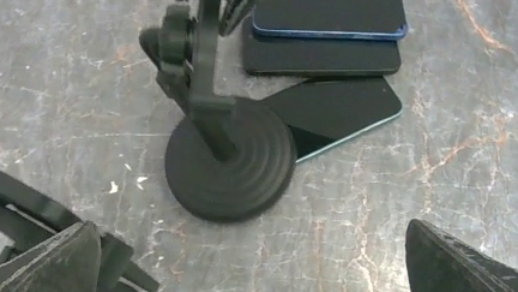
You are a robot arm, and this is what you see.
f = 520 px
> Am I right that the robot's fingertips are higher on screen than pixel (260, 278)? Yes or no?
Yes
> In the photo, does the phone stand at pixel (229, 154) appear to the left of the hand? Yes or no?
Yes
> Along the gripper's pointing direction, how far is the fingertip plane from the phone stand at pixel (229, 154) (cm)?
About 21.0 cm
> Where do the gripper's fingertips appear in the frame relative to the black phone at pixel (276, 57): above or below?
Below
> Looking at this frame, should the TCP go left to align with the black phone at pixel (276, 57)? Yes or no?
No
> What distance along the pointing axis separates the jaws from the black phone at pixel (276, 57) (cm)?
About 30.6 cm
